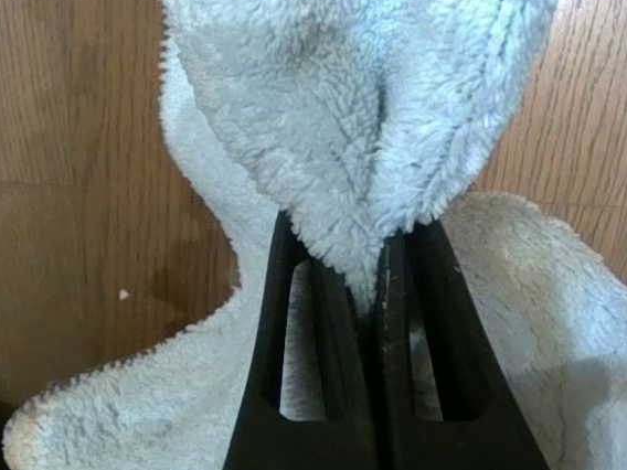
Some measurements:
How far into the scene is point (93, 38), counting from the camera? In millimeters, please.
Around 452 millimeters.
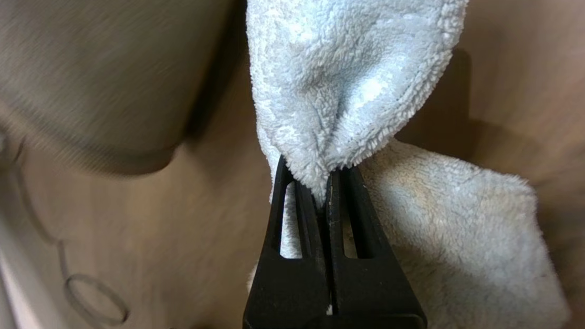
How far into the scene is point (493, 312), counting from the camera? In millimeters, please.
Around 127 millimeters.
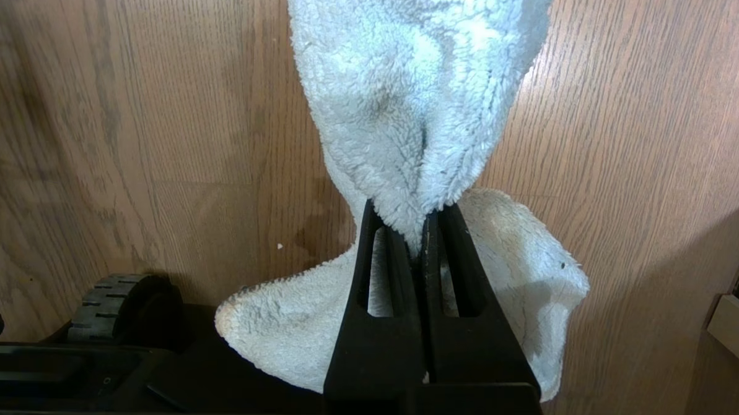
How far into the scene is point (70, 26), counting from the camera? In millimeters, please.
Around 448 millimeters.
